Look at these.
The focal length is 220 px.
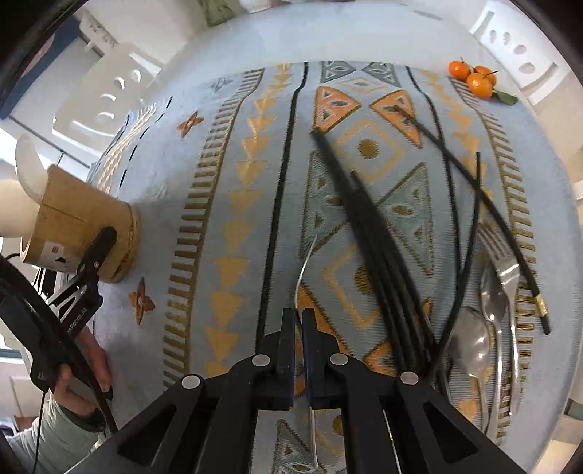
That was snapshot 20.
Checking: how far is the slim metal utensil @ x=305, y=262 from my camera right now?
Approximately 0.147 meters.
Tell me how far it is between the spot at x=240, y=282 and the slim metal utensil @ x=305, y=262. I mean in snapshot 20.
Close to 0.048 meters.
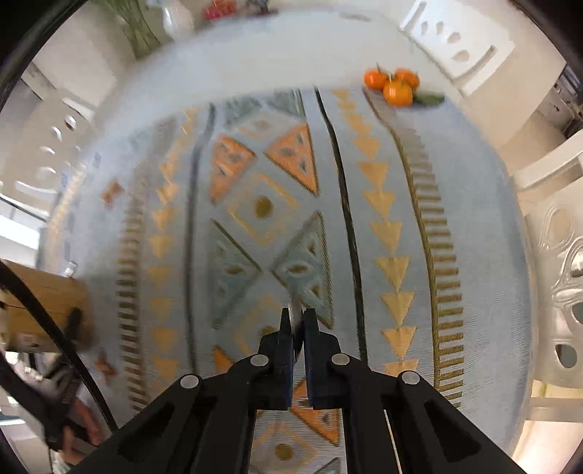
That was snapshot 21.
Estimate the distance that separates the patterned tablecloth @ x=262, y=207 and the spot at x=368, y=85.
My estimate is 0.213 meters.
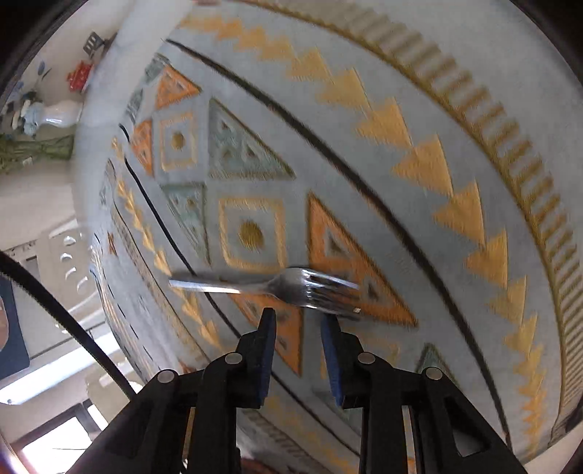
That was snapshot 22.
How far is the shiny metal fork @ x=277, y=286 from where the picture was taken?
Roughly 0.127 meters.
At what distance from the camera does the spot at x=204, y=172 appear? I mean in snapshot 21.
Its depth is about 0.186 meters.
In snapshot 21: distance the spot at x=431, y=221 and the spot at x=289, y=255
That's roughly 0.118 meters.
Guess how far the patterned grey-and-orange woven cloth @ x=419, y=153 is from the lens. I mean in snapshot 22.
The depth is 0.079 meters.
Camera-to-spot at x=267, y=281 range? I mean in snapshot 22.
Estimated at 0.132 meters.
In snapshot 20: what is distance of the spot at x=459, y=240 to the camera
0.123 meters or so.
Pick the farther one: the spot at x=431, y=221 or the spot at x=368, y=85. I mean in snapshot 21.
The spot at x=368, y=85, by depth.
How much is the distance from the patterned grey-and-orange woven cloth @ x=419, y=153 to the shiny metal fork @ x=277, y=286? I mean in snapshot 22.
Somewhere around 0.101 meters.
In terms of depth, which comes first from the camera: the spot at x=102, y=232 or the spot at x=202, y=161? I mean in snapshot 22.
Looks like the spot at x=202, y=161.
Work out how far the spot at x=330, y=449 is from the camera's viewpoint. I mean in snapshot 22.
Somewhere near 0.156 meters.
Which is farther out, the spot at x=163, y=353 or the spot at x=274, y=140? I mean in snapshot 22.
It's the spot at x=163, y=353.
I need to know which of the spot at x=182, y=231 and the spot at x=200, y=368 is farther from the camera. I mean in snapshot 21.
It would be the spot at x=182, y=231.
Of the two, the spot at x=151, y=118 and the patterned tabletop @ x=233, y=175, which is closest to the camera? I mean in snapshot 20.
The patterned tabletop @ x=233, y=175, I think.
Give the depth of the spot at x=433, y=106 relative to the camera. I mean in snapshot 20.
Depth: 0.142 meters.
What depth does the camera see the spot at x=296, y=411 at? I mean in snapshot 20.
Approximately 0.127 meters.
